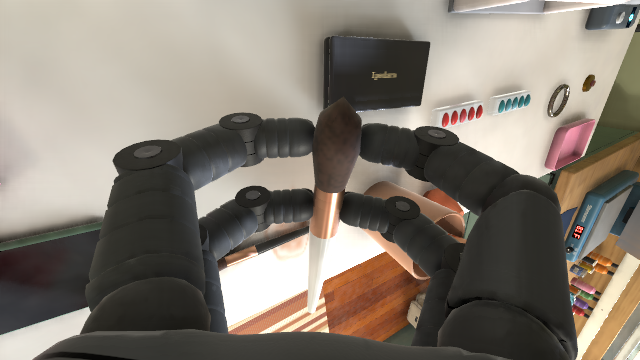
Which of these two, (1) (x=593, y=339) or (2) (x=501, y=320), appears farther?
(1) (x=593, y=339)

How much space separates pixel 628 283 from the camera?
1106mm

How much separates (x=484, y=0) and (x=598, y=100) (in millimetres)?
561

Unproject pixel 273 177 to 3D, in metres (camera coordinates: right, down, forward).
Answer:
(-0.045, -0.002, 0.258)

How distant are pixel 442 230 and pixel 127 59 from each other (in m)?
0.21

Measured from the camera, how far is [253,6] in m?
0.20

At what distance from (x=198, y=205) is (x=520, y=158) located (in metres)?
0.56

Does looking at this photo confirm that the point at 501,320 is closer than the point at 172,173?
Yes

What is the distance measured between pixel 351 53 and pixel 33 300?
0.31 m

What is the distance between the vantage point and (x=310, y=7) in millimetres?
218

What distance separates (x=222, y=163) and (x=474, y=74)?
375 mm

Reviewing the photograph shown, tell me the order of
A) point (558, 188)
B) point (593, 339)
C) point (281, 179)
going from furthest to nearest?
1. point (593, 339)
2. point (558, 188)
3. point (281, 179)

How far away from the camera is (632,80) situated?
1012 mm

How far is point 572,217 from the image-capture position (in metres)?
0.85

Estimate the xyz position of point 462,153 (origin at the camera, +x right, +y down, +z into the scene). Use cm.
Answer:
(4.7, -0.9, 8.8)

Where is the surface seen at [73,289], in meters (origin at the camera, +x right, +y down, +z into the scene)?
(-0.184, 0.082, 0.198)

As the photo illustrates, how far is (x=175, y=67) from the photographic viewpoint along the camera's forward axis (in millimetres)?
188

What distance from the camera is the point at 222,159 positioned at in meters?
0.09

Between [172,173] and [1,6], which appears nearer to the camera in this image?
[172,173]

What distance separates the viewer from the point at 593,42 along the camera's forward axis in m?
0.48

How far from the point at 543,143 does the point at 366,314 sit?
66.40 inches

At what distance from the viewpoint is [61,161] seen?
0.18 metres

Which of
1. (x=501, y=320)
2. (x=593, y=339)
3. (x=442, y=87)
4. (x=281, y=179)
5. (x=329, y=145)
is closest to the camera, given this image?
(x=501, y=320)
